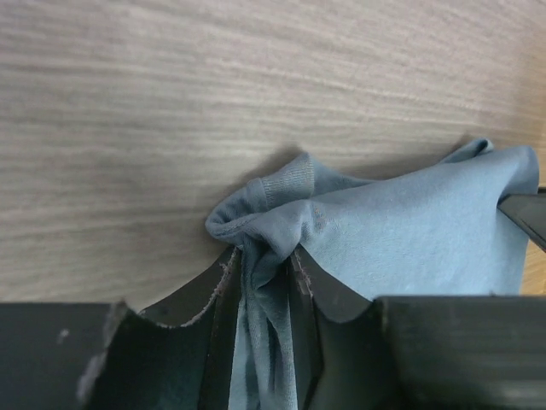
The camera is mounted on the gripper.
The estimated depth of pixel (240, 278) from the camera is 0.135 m.
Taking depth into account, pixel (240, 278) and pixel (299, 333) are 0.044 m apart.
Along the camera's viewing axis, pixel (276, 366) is 0.156 m out.
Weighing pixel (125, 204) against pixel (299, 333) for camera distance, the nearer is pixel (299, 333).
